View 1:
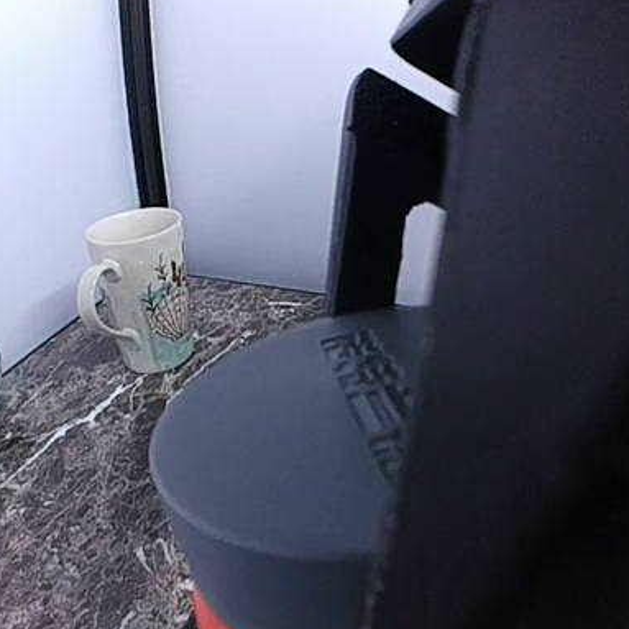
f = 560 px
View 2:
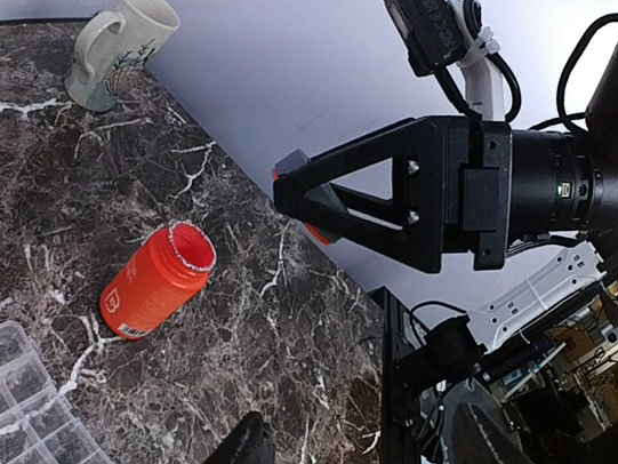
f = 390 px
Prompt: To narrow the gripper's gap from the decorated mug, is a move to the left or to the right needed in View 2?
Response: left

